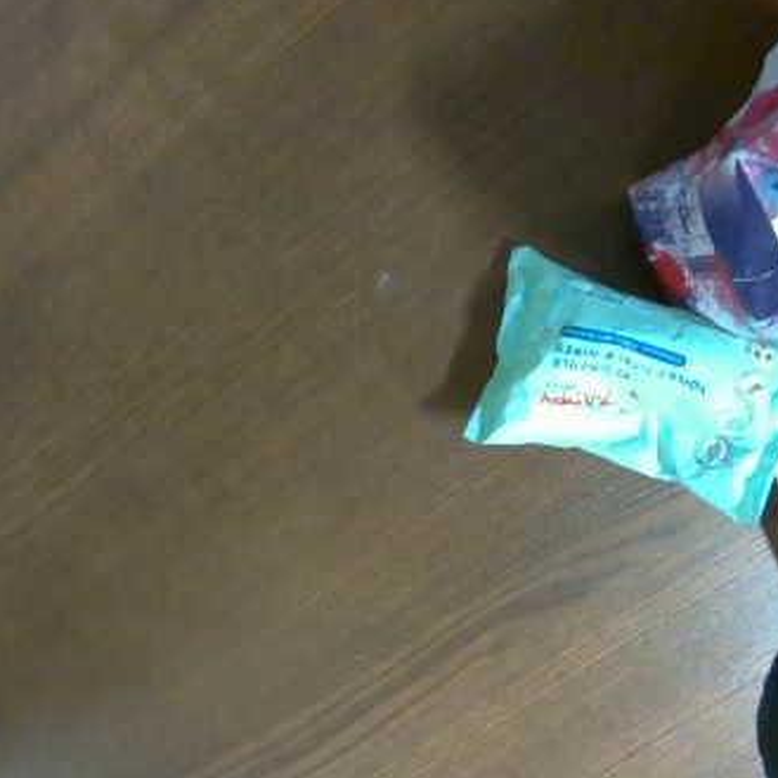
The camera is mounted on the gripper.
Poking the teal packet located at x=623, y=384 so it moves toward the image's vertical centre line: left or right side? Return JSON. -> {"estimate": "right"}
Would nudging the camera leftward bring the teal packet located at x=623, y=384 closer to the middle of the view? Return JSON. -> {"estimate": "no"}
